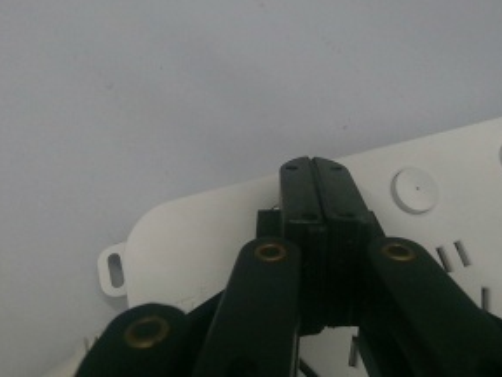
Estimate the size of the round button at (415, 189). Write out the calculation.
Actual span ≈ 1.5 cm
Edges: (415, 168), (415, 213)
Span in pixels = 213 − 168 = 45 px
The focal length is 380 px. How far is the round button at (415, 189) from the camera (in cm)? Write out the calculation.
Distance from the camera = focal length × actual span ÷ span in pixels = 380 × 1.5 ÷ 45 = 12.7 cm
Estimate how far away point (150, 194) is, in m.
0.140
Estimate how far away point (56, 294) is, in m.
0.124
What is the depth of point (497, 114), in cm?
17.5
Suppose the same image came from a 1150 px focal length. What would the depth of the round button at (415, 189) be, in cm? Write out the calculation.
Distance from the camera = focal length × actual span ÷ span in pixels = 1150 × 1.5 ÷ 45 = 38.3 cm
